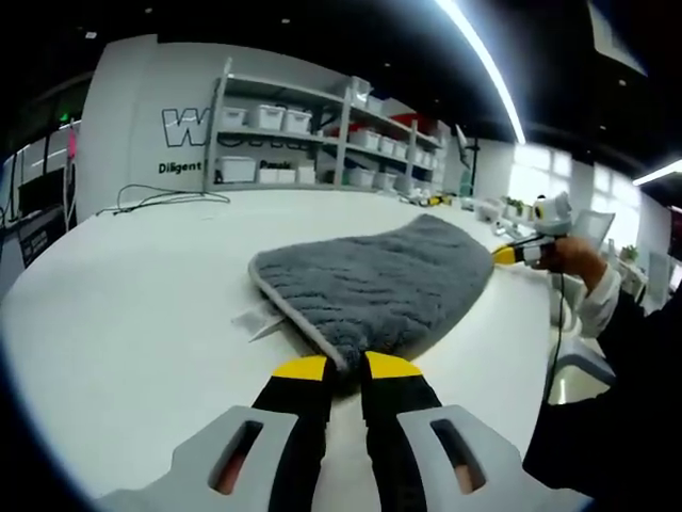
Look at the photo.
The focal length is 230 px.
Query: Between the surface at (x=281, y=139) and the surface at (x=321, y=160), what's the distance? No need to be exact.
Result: Straight line: 0.75 m.
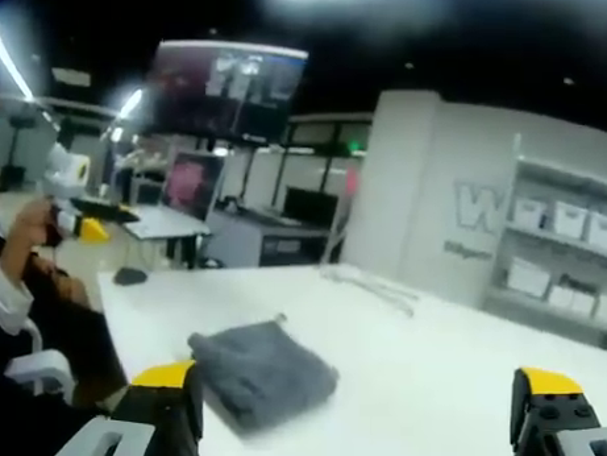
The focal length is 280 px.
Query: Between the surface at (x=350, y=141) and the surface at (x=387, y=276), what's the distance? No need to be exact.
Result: Straight line: 2.38 m.
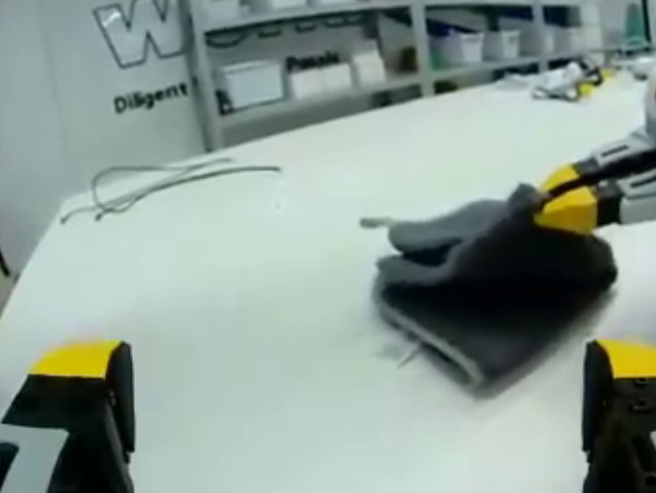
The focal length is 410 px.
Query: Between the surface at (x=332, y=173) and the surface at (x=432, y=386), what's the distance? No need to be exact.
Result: Straight line: 0.57 m.
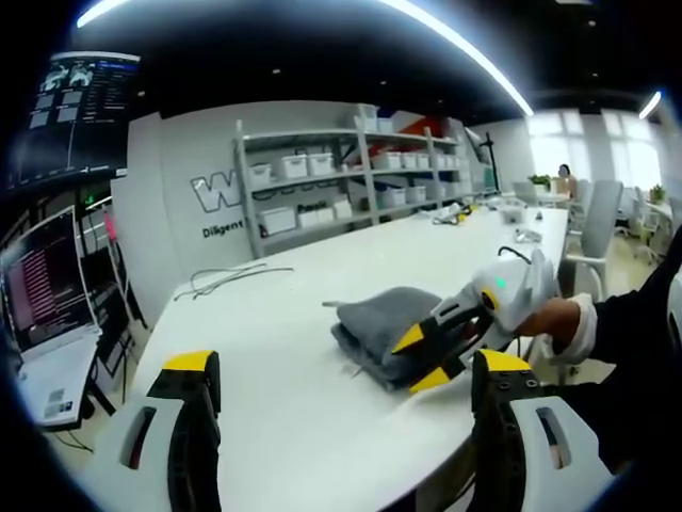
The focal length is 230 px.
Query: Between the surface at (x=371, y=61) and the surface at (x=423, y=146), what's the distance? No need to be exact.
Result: Straight line: 2.41 m.
